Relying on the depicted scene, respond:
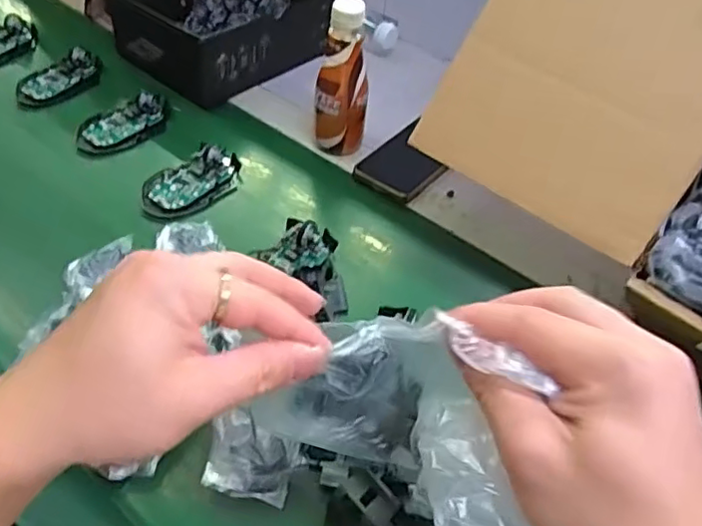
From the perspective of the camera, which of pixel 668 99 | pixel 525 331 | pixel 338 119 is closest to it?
pixel 525 331

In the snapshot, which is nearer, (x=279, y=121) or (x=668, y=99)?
(x=668, y=99)

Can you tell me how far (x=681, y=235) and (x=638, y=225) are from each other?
4.6cm

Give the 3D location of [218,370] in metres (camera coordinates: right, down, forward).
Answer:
(-0.054, 0.043, 0.249)

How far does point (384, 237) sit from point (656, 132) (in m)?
0.321

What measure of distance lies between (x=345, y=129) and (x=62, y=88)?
1.187ft

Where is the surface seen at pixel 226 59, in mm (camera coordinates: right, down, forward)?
(-146, -238, 728)

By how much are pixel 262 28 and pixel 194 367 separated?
598 millimetres

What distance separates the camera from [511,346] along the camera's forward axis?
253 millimetres

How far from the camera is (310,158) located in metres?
0.730

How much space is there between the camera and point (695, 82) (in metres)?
0.419

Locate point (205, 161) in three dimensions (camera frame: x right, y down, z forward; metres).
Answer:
(-0.155, -0.108, 0.660)

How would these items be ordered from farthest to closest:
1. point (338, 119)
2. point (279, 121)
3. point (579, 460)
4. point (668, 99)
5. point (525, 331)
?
point (279, 121)
point (338, 119)
point (668, 99)
point (525, 331)
point (579, 460)

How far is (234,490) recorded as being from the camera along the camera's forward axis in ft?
1.411

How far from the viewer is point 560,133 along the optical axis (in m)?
0.461

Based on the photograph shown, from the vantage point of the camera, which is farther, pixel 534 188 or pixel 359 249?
pixel 359 249

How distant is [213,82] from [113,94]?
0.148 meters

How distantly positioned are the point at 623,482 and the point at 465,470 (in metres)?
0.057

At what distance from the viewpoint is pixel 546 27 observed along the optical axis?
0.454 m

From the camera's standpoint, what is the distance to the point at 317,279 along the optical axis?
573 mm

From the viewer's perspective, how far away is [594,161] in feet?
1.486

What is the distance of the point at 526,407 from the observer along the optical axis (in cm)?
24.6
